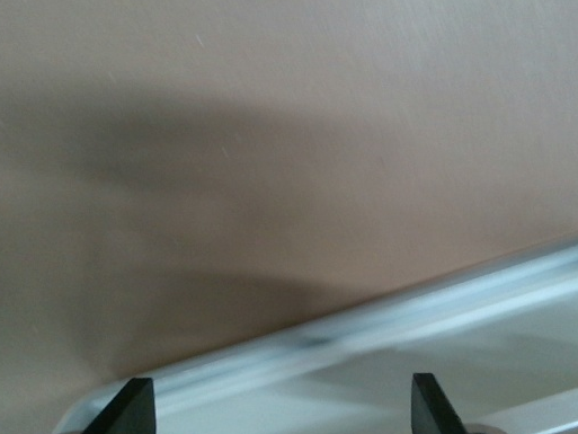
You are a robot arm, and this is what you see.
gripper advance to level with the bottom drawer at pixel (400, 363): 0.05 metres
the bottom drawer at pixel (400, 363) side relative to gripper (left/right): Right
